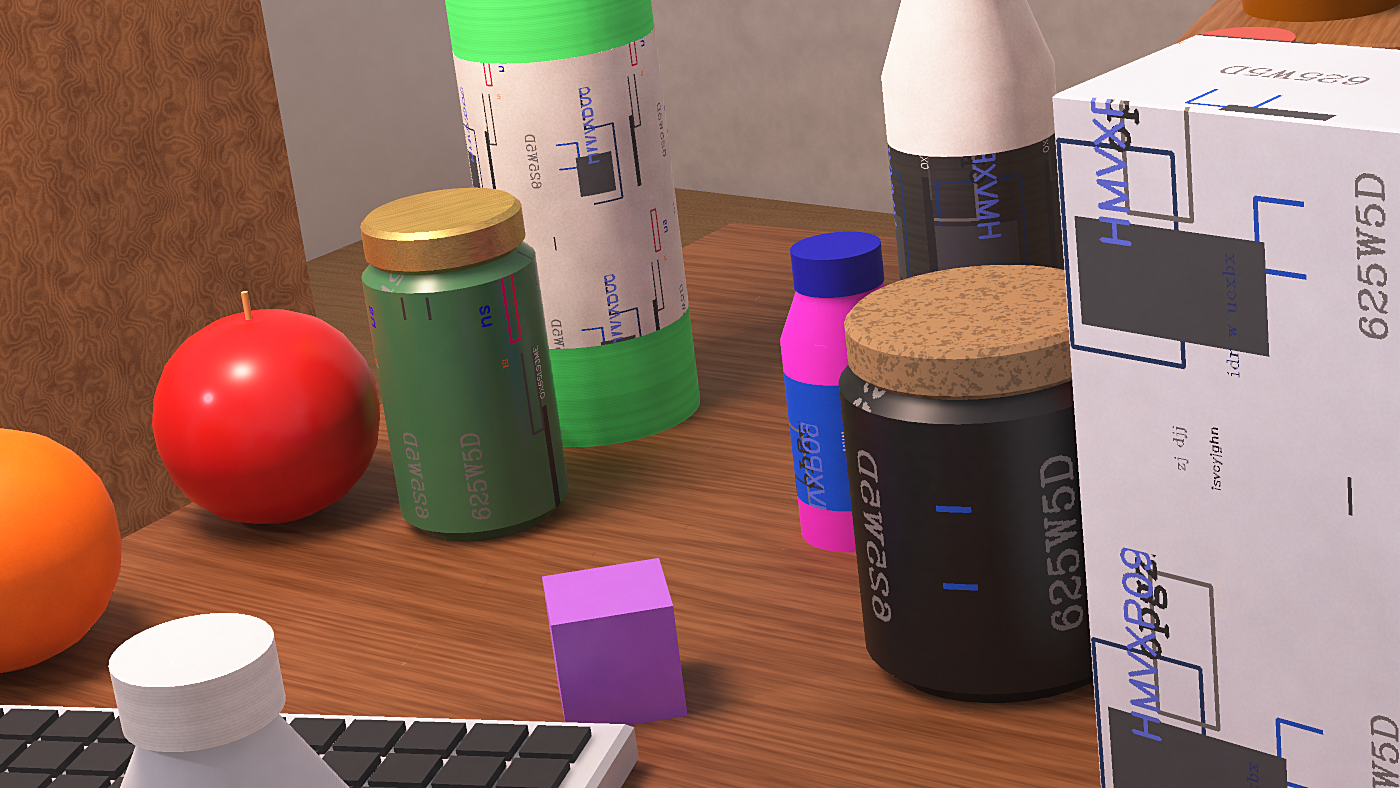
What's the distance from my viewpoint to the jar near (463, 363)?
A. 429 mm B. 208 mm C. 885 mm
C. 885 mm

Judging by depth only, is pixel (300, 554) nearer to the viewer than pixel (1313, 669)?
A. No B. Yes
A. No

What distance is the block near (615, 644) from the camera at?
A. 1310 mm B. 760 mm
B. 760 mm

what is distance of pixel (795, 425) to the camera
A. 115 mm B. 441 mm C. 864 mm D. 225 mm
C. 864 mm

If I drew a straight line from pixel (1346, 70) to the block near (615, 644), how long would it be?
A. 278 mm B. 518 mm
A. 278 mm

